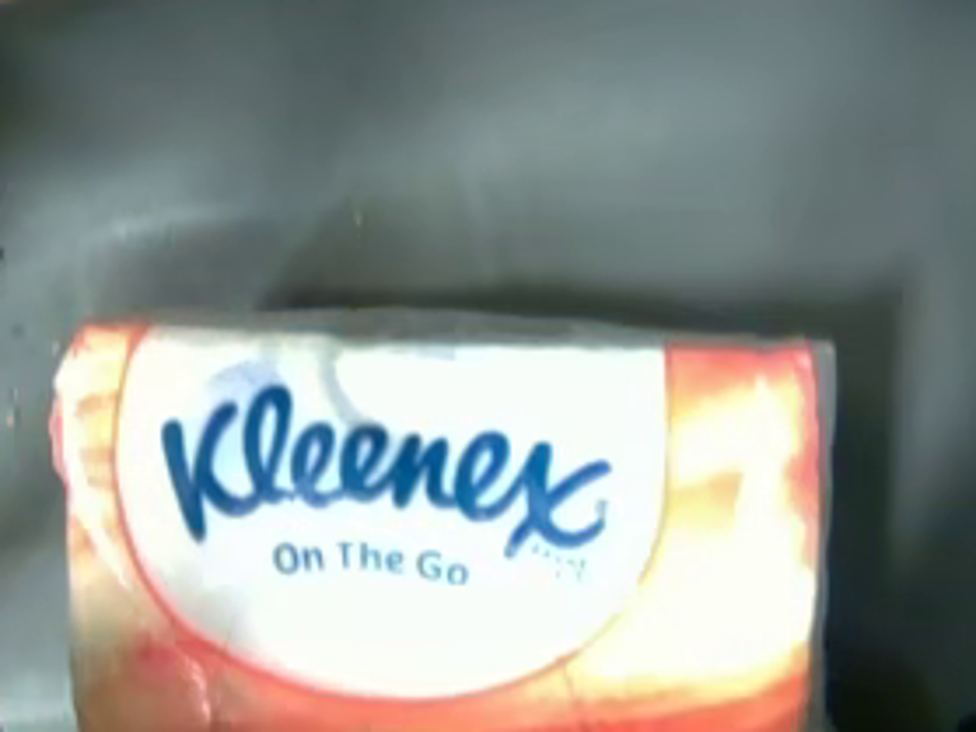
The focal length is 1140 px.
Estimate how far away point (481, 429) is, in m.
0.073
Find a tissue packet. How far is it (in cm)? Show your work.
Location: (442, 530)
Edge pixels: (75, 660), (813, 660)
Size in pixels = 813 - 75 = 738 px
True size ≈ 4.9 cm
Depth = focal length * true size / size in pixels = 1140 * 4.9 / 738 = 7.6 cm
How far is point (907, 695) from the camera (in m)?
0.097
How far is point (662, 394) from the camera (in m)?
0.072
